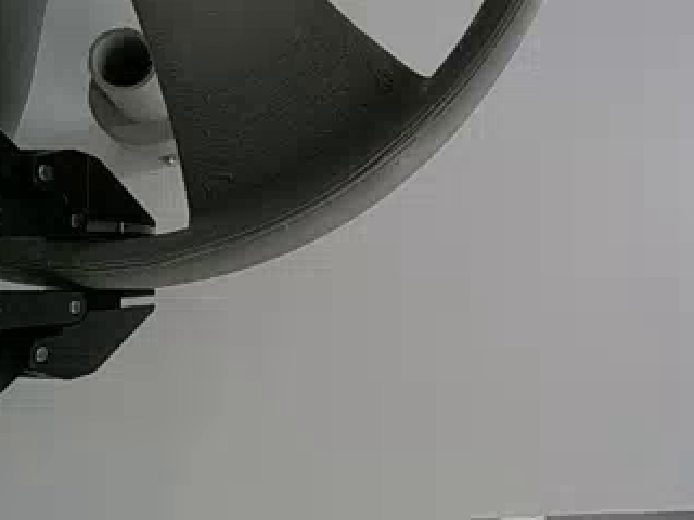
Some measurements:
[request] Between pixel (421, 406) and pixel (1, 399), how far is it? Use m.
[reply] About 0.305 m.
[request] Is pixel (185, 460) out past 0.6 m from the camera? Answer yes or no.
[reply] No.
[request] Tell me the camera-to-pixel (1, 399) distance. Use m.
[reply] About 0.324 m.
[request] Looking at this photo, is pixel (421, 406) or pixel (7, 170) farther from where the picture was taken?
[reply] Pixel (421, 406).
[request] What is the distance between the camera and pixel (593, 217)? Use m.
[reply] About 0.400 m.
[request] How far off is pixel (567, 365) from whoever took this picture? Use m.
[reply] About 0.383 m.
